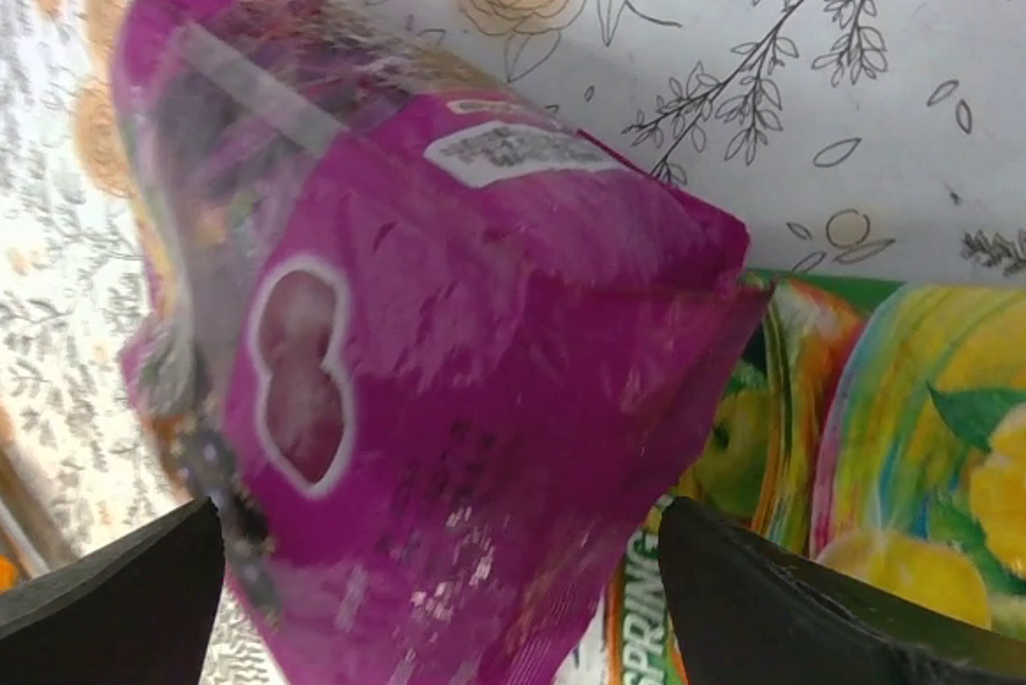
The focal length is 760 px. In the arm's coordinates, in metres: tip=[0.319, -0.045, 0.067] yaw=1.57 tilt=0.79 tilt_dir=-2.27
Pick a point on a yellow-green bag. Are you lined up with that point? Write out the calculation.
Yellow-green bag: at (958, 467)
Spot straight below the gripper: (439, 516)
Gap right in the picture: about 0.080 m
Gap up in the picture: about 0.021 m
Picture right, in the arm's axes = (cos(yaw), sin(yaw)) = (cos(1.57), sin(1.57)) = (0.001, 1.000)
Picture up, in the arm's axes = (-sin(yaw), cos(yaw)) = (-1.000, 0.001)
Move = gap right * picture right + gap up * picture up = 0.080 * (0.001, 1.000) + 0.021 * (-1.000, 0.001) = (-0.021, 0.080) m
Target = tip + move = (0.319, -0.045) + (-0.021, 0.080) = (0.298, 0.035) m
Distance to move = sqrt((-0.021)^2 + 0.080^2) = 0.083 m
Lined up (within 0.02 m)? 0.083 >= 0.02, so no
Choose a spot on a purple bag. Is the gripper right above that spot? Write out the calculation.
Purple bag: at (447, 397)
Spot straight below the gripper: (439, 516)
Gap right in the picture: about 0.019 m
Gap up in the picture: about 0.035 m
Picture right, in the arm's axes = (cos(yaw), sin(yaw)) = (cos(1.57), sin(1.57)) = (0.001, 1.000)
Picture up, in the arm's axes = (-sin(yaw), cos(yaw)) = (-1.000, 0.001)
Move = gap right * picture right + gap up * picture up = 0.019 * (0.001, 1.000) + 0.035 * (-1.000, 0.001) = (-0.035, 0.019) m
Target = tip + move = (0.319, -0.045) + (-0.035, 0.019) = (0.284, -0.026) m
Distance to move = sqrt((-0.035)^2 + 0.019^2) = 0.040 m
Lined up (within 0.02 m)? 0.040 >= 0.02, so no
